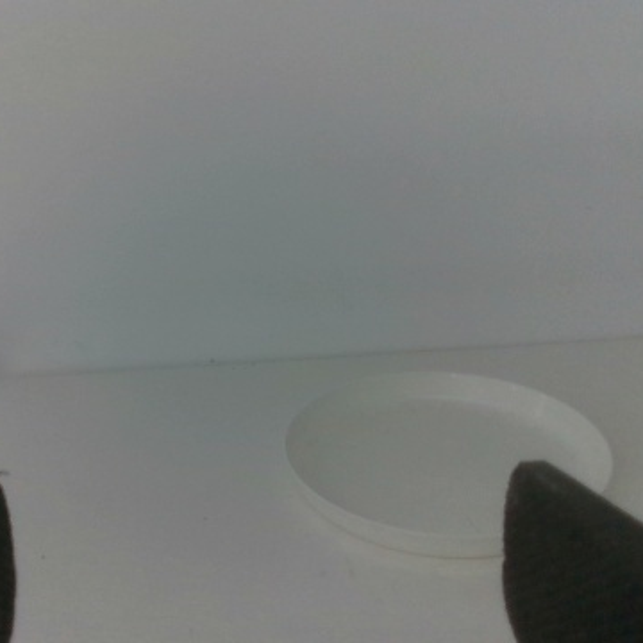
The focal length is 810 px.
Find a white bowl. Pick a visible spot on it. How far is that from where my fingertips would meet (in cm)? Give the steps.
Where the fingertips would meet: pixel (266, 519), depth ≈ 11.9 cm
White bowl: pixel (449, 459), depth ≈ 48.7 cm
Forward = object depth - fingertip depth = 48.7 - 11.9 = 36.8 cm
Right of the fingertips ≈ 12.2 cm
Down from the fingertips ≈ 5.2 cm
Distance = sqrt(forward^2 + right^2 + down^2) = sqrt(36.8^2 + 12.2^2 + 5.2^2) = 39.1 cm
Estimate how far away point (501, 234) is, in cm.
61.8
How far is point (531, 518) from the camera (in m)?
0.11
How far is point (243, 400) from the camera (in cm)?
58.5
